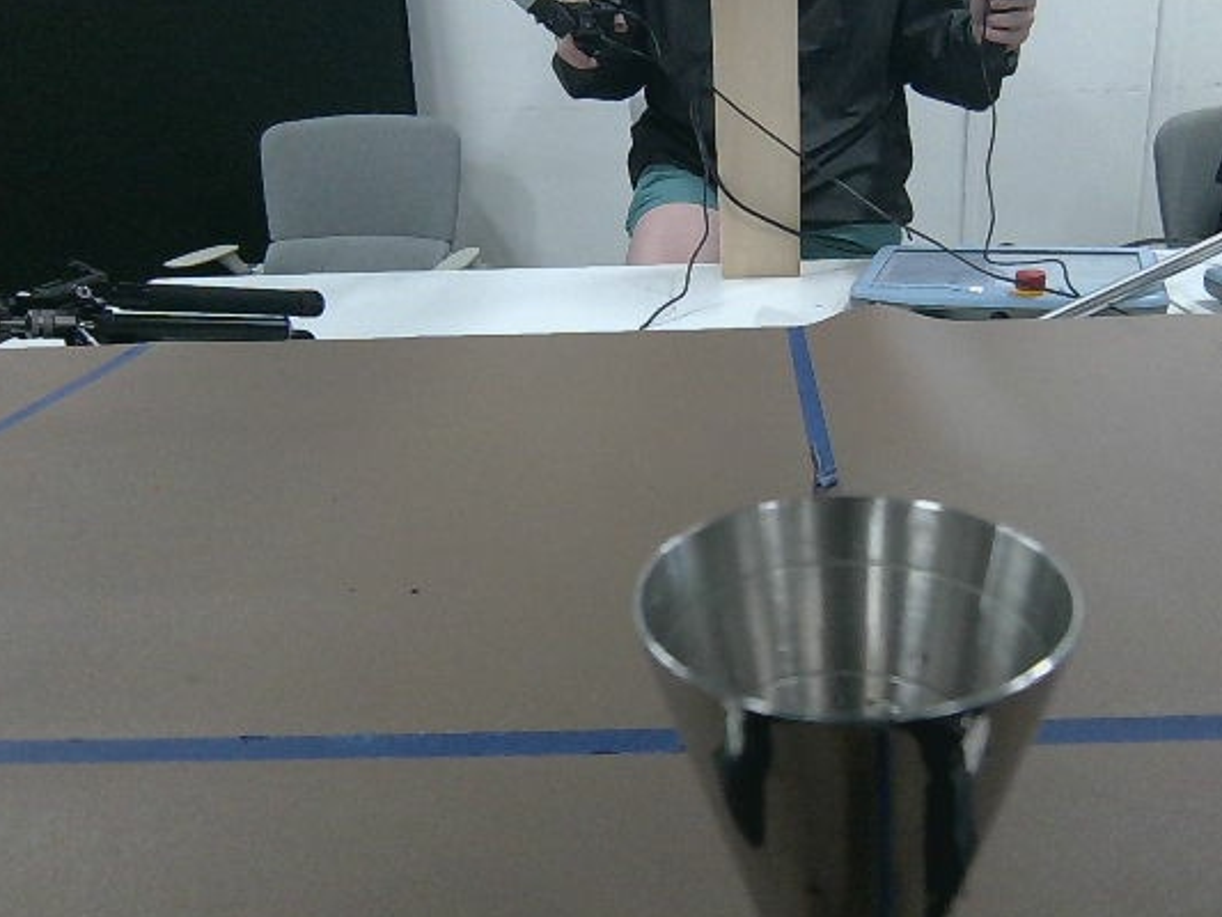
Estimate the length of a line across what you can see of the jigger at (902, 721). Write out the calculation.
True size ~ 4.7 cm
Endpoints: (812, 497), (964, 876)
Size in the image = sqrt((964 - 812)**2 + (876 - 497)**2) = 408 px
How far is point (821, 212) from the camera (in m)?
1.59
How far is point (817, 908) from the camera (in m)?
0.12
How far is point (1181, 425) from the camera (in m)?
0.48
